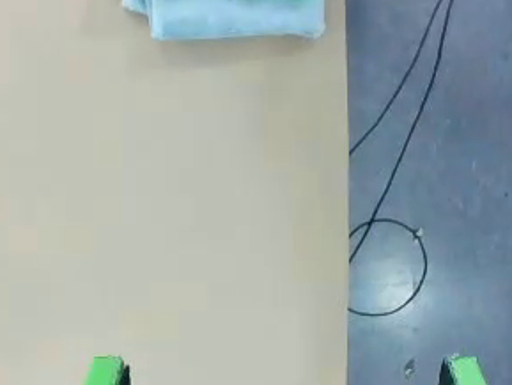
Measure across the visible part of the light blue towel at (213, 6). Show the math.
Actual size ~ 17.7 cm
Endpoints: (122, 4), (322, 10)
Size in pixels = sqrt((322 - 122)**2 + (10 - 4)**2) = 200 px
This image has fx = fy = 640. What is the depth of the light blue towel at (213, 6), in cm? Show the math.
Distance from the camera = focal length * actual size / size in pixels = 640 * 17.7 / 200 = 56.6 cm
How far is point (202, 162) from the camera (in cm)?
56.2
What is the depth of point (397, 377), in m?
1.531
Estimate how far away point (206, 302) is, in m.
0.571
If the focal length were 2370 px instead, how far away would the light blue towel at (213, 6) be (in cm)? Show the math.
Distance from the camera = focal length * actual size / size in pixels = 2370 * 17.7 / 200 = 209.7 cm
